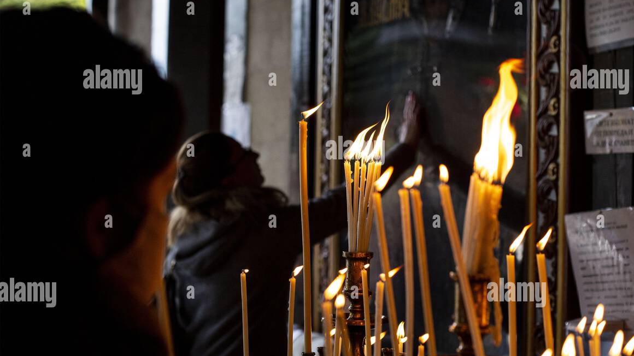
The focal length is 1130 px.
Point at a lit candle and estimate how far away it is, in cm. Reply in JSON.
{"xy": [305, 219], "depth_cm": 131.8}
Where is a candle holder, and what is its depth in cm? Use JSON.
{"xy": [356, 310], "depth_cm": 143.2}
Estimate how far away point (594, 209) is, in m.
2.570
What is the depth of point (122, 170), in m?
1.193
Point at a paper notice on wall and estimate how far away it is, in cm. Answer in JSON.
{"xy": [608, 262], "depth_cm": 248.1}
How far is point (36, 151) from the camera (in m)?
1.168
